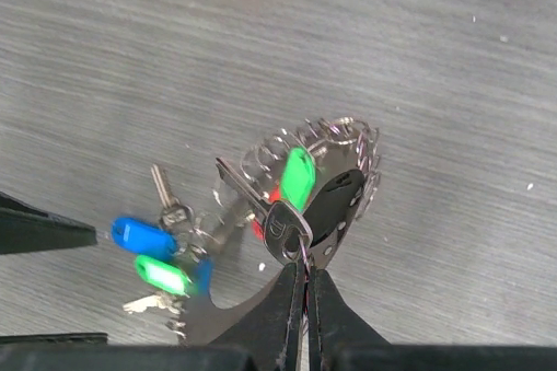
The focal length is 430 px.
<question>Of the two sideways gaps around the green key located at <157, 273>, is the gap to the left border the smaller one?</question>
<answer>Yes</answer>
<question>Should someone behind the camera, looking the same way, grab the green key located at <157, 273> with their left or right hand if they want to reach across their body?</question>
<answer>Right</answer>
<question>Which image half, left or right, should the arm drop a lid in so it is on the other side from the blue key located at <135, 236>?</question>
<answer>Right</answer>
<question>Which direction, left or right from the camera's perspective, does the small silver key located at <286, 229> travel if someone pushes it directly toward the blue key located at <135, 236>?</question>
<answer>Left</answer>
<question>Judging sizes from this photo as if everything were the same distance away, would you underestimate or overestimate the size of the small silver key located at <286, 229> relative to the blue key located at <135, 236>?</question>
<answer>Overestimate</answer>
